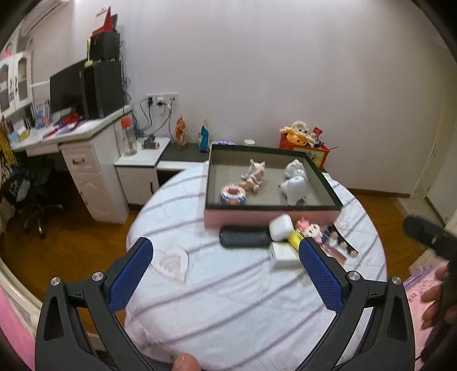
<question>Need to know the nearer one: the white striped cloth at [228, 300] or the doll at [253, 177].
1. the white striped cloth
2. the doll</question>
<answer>1. the white striped cloth</answer>
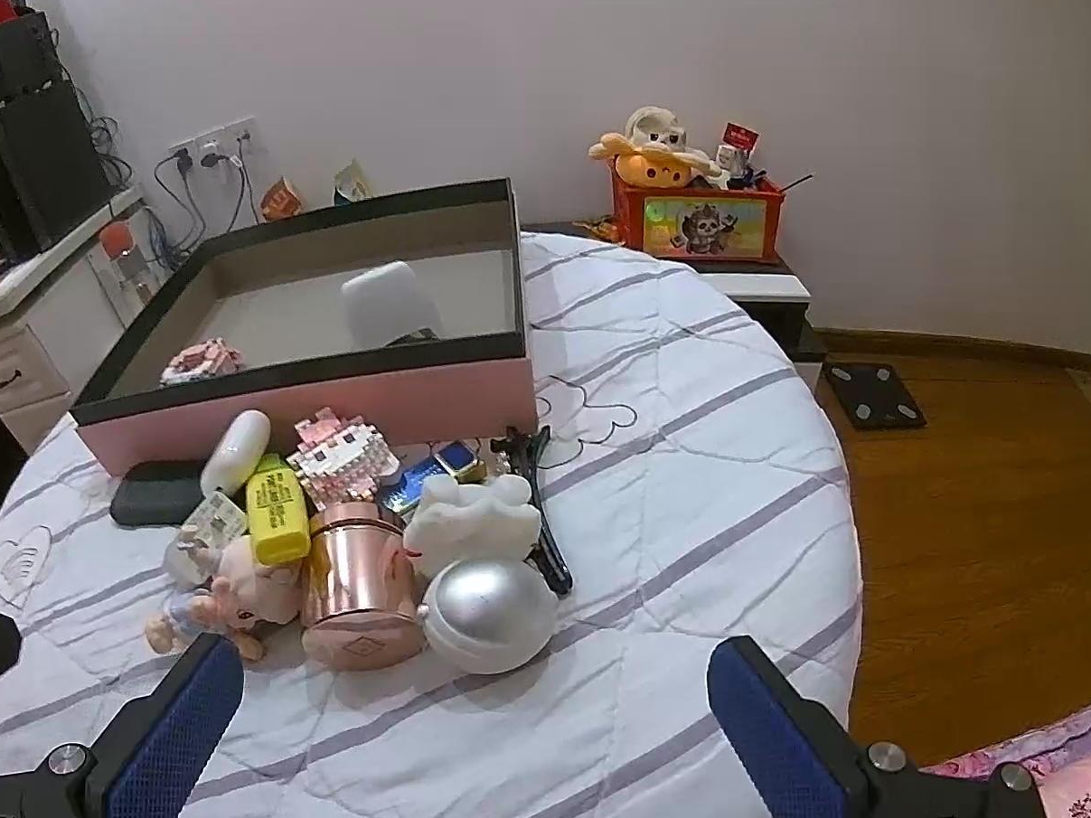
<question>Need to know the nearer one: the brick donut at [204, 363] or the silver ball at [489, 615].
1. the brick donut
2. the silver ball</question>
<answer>2. the silver ball</answer>
